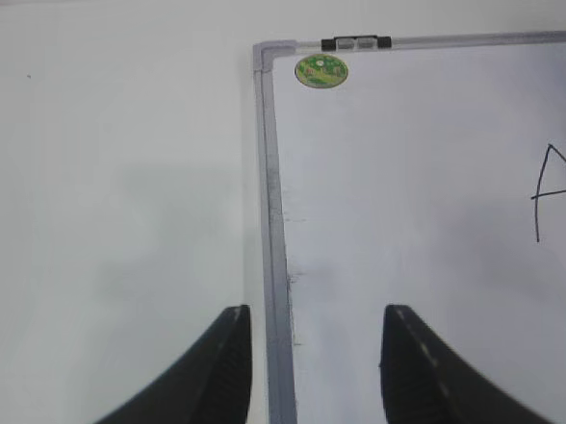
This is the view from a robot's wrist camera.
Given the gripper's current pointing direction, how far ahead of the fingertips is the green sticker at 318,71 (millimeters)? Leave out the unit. 417
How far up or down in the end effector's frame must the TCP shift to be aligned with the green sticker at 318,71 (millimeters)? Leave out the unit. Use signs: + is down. -38
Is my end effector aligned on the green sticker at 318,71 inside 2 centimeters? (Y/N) N
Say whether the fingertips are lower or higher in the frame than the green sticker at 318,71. lower
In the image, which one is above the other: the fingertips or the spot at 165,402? the fingertips
